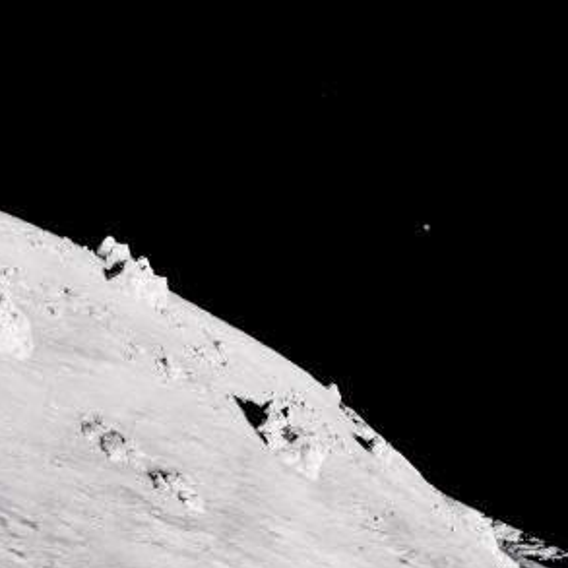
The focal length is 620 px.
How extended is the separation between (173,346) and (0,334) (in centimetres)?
2300

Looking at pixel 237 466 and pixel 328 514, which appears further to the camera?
pixel 328 514

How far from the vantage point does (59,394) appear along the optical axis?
29.7 metres

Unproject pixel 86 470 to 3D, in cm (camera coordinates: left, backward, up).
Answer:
(819, -2426, -773)

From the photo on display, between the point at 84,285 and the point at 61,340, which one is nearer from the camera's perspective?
the point at 61,340

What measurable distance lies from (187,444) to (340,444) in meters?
31.0

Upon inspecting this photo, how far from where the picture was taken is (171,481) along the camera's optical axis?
91.2 ft

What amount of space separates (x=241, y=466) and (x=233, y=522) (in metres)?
8.14

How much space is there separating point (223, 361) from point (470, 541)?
31.3 m

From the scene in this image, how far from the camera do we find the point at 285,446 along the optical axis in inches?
1774

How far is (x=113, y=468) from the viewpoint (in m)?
26.1

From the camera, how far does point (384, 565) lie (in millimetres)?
37643

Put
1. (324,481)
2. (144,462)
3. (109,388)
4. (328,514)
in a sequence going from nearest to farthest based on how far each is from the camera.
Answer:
(144,462), (109,388), (328,514), (324,481)

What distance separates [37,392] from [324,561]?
1682 centimetres

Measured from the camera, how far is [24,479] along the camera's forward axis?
20.4 meters

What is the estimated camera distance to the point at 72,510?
20616 millimetres

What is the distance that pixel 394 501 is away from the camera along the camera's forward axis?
57216 millimetres

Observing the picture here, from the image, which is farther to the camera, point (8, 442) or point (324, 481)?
point (324, 481)

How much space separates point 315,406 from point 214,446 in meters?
35.7

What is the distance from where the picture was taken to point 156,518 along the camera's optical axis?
24.3 meters

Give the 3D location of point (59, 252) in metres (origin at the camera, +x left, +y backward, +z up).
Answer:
(20.83, -54.34, 2.73)

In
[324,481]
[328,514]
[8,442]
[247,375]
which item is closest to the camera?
[8,442]

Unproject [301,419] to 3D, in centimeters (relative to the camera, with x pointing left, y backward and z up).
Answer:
(-119, -6052, -1320)
